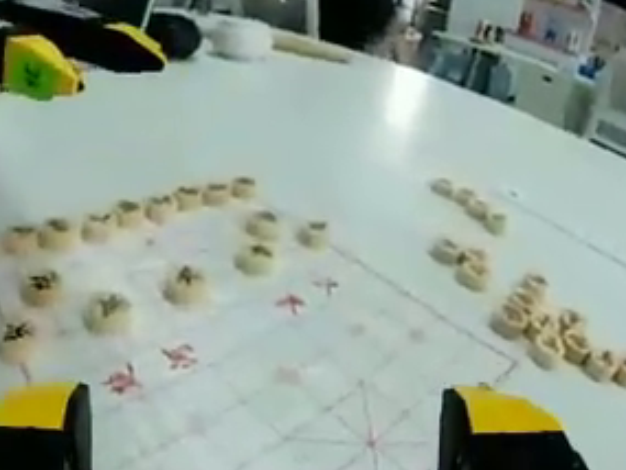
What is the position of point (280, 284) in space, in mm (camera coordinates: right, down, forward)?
(-23, 35, 325)

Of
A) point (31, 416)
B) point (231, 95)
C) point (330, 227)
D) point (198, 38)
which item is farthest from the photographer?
point (198, 38)

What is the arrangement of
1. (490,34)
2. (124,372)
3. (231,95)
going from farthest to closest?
1. (490,34)
2. (231,95)
3. (124,372)

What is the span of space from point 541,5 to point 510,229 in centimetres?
384.3

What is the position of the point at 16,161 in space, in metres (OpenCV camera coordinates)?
(-0.295, -0.067, 0.390)

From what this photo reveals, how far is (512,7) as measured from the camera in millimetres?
3895

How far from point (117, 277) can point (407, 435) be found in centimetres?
20.7

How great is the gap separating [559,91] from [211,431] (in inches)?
127.81

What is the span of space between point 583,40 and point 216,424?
4.099 meters

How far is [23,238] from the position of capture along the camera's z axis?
28.1 centimetres

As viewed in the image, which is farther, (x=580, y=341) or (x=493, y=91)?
(x=493, y=91)

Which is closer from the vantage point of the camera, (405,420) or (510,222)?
(405,420)

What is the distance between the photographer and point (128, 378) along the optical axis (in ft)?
0.742

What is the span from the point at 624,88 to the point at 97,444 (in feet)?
8.967

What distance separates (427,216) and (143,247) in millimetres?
276

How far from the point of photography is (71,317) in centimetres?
25.1

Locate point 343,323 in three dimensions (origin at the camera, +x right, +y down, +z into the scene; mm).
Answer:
(21, 59, 301)

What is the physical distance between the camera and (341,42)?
69.51 inches

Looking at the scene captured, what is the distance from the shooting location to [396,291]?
34.4cm

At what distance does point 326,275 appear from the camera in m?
0.343

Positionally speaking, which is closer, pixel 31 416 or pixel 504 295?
pixel 31 416

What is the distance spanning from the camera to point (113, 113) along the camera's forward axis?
546 mm

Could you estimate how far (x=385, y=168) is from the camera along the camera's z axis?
548 millimetres
